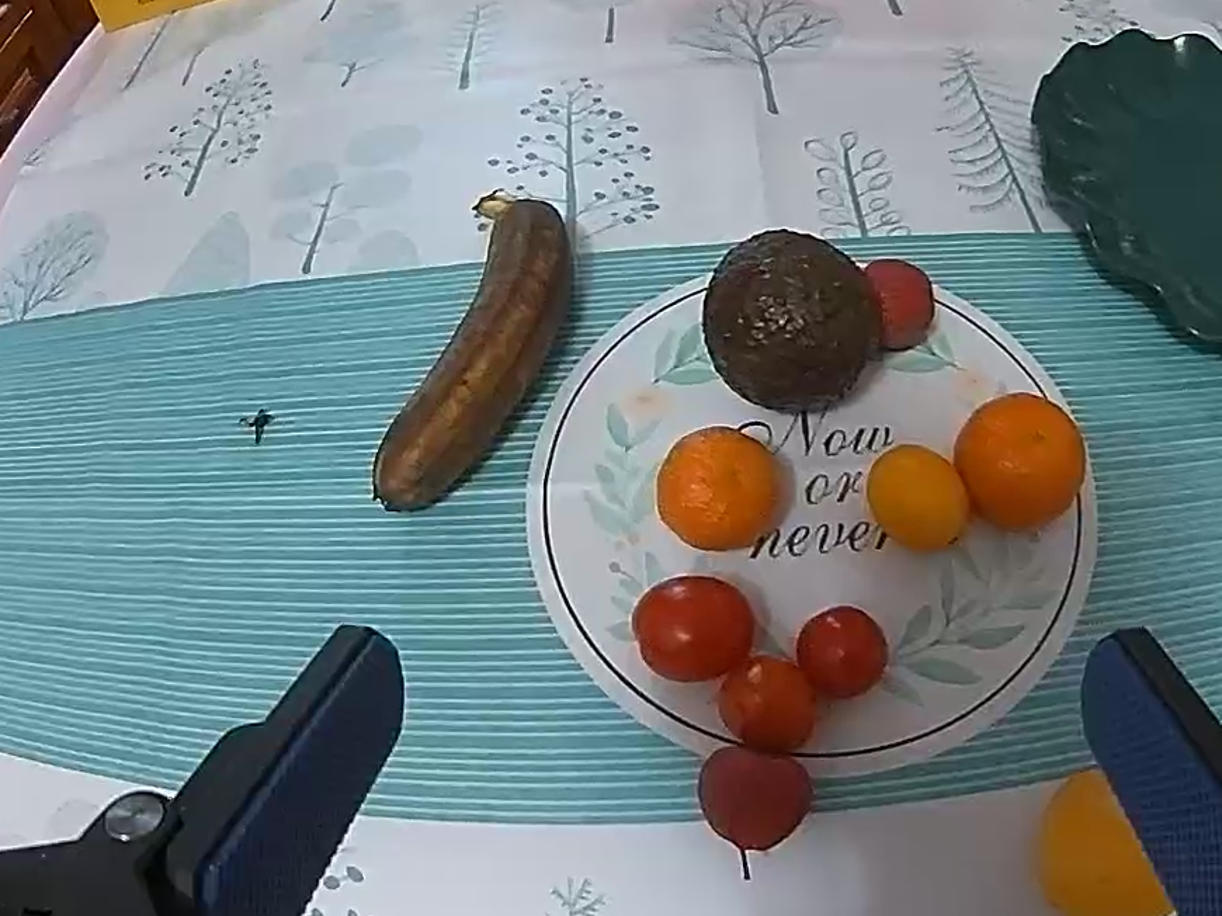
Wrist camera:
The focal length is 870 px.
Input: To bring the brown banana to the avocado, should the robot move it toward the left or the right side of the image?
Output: right
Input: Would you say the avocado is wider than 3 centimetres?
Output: yes
